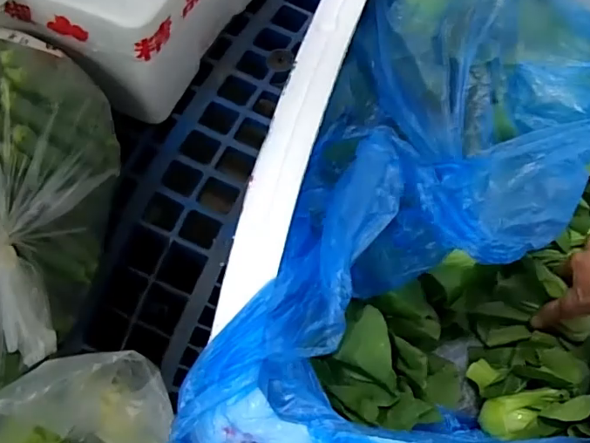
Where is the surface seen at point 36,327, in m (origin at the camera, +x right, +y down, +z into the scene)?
(-0.255, 0.083, 0.468)

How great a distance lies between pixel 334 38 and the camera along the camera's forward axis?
14.82 inches

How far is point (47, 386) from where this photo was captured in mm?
397

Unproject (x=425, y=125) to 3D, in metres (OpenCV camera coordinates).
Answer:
(0.111, -0.087, 0.463)

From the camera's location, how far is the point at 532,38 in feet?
1.75

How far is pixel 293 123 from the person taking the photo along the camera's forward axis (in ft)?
1.17

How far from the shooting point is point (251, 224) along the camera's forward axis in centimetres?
33.7

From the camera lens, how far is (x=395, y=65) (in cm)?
50.3

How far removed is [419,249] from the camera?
1.468ft

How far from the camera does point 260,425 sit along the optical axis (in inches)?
11.73

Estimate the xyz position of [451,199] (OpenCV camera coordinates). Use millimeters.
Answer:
(121, -19, 409)

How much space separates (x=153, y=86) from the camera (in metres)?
0.59
